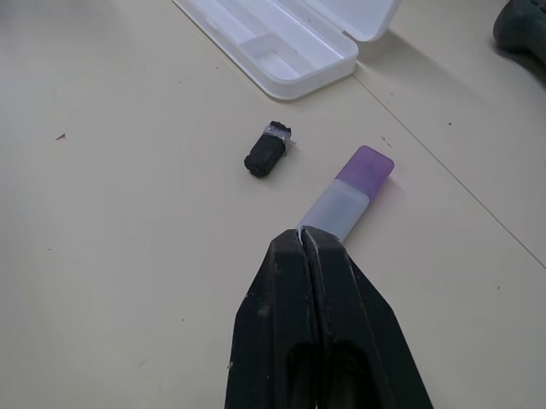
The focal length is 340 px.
Operator: Would pixel column 380, row 316 be more than 13 cm from the camera in this shot?
[A] No
[B] Yes
Robot: [A] No
Operator: Depth-wise, which is further back, pixel column 89, row 140 or pixel column 182, row 264?
[A] pixel column 182, row 264
[B] pixel column 89, row 140
Robot: [B] pixel column 89, row 140
Operator: If you measured straight from pixel column 455, row 257 to pixel column 134, row 116 with a ruler, what would you get?
[A] 43 cm
[B] 23 cm
Robot: [B] 23 cm
Operator: does pixel column 455, row 257 sit closer to the lens than pixel column 327, row 237 does
[A] No
[B] Yes
Robot: [A] No
Operator: In this picture, how far from the camera is pixel column 154, row 56?
[A] 28 cm
[B] 4 cm
[C] 7 cm
[D] 14 cm
Robot: [A] 28 cm
Operator: What's the camera's distance to pixel column 134, row 116?
[A] 50 cm
[B] 24 cm
[C] 11 cm
Robot: [B] 24 cm
